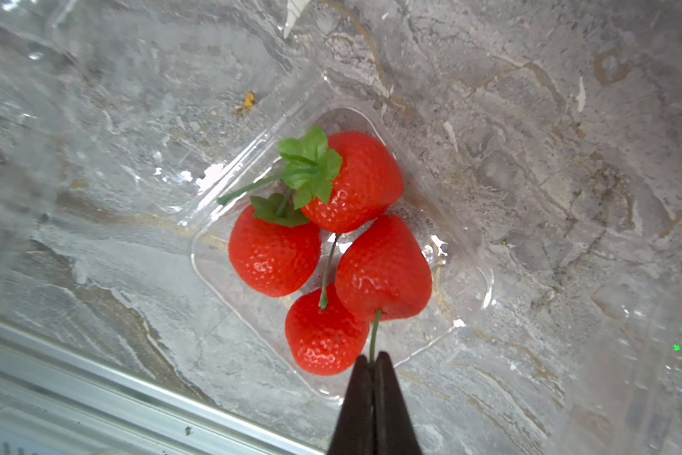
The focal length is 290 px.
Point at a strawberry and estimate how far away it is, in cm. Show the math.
Pixel: (383, 268)
Edges: (353, 243), (421, 311)
Span in pixels = √((421 − 353)² + (311 − 243)²) = 96 px
Physical span ≈ 3.6 cm
Depth = focal length × physical span ÷ span in pixels = 290 × 3.6 ÷ 96 = 10.9 cm
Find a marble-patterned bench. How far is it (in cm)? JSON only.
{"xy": [604, 130], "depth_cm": 12.7}
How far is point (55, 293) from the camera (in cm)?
17.3
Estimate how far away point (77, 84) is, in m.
0.138
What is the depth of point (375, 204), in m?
0.111
